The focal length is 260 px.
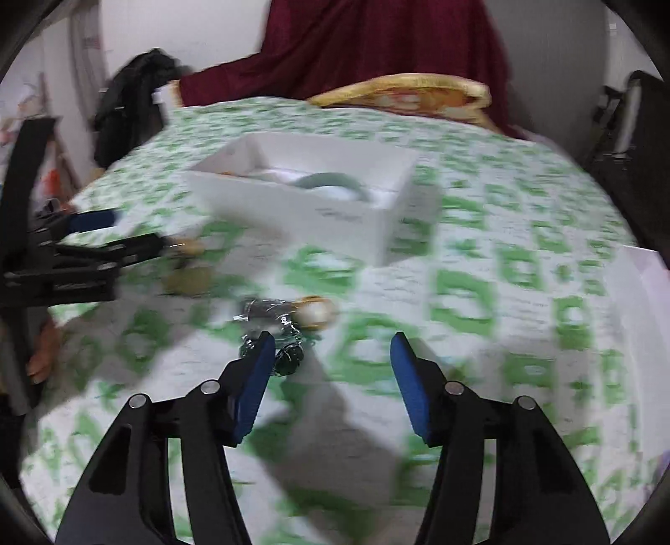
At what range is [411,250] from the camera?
0.172 m

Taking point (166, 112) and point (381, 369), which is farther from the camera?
point (166, 112)

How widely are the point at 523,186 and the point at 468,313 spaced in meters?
0.212

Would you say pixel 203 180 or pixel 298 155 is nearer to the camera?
pixel 203 180

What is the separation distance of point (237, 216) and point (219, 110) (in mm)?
455

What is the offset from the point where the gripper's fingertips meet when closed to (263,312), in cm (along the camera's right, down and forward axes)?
(-4.0, -1.5, 1.0)

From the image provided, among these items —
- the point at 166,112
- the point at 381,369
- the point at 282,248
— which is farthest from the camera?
the point at 166,112

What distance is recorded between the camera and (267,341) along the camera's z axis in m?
0.104

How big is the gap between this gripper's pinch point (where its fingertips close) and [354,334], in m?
0.013

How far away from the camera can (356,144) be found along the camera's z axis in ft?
0.658

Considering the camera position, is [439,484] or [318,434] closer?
[439,484]

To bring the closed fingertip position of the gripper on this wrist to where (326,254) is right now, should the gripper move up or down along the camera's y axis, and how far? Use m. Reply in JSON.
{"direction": "up", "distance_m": 0.050}

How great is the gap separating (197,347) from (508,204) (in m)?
0.284

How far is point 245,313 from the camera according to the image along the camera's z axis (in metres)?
0.143

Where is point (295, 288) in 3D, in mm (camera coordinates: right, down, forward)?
(-23, 9, 155)

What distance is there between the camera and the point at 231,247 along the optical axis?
18.2 centimetres

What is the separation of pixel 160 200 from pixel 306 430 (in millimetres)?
279

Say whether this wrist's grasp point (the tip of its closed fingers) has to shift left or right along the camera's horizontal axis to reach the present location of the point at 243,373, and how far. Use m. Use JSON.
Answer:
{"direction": "left", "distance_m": 0.032}

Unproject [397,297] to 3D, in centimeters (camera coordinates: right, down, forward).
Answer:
(3.8, 1.4, 14.8)

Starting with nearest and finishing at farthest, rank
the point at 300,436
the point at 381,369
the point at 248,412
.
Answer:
the point at 248,412 < the point at 300,436 < the point at 381,369

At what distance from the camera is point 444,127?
346 millimetres

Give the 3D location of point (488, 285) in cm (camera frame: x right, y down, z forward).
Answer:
(10.3, 0.7, 14.7)

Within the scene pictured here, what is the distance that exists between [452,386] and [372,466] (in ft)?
0.176

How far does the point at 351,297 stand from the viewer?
5.91 inches

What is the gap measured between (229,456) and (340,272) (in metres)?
0.124

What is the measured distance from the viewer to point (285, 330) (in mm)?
134

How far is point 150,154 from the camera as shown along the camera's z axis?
376 mm
